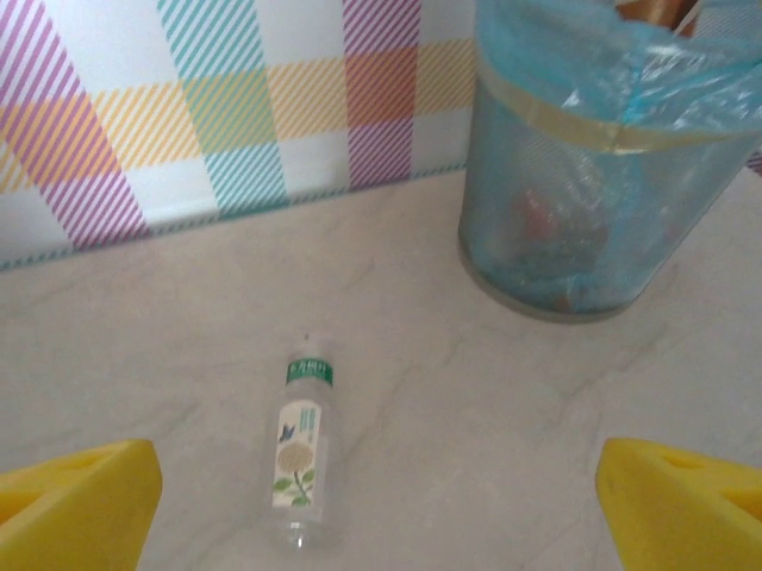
how far r the fingers from the bin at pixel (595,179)
[1] 32 cm
[2] 50 cm
[3] 78 cm
[4] 121 cm
=> [1]
